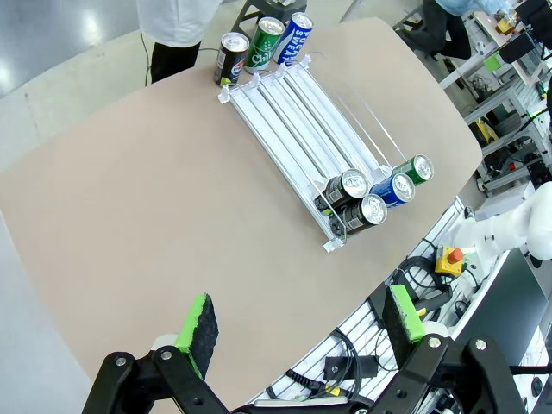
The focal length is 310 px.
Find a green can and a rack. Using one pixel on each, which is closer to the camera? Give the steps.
Green can: pixel (418, 168), depth ≈ 53.3 cm
Rack: pixel (305, 134), depth ≈ 63.6 cm
Compare the depths: 53.3 < 63.6
Answer: green can
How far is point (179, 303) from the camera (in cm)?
48.4
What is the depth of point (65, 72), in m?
1.351
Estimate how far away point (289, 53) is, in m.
0.638
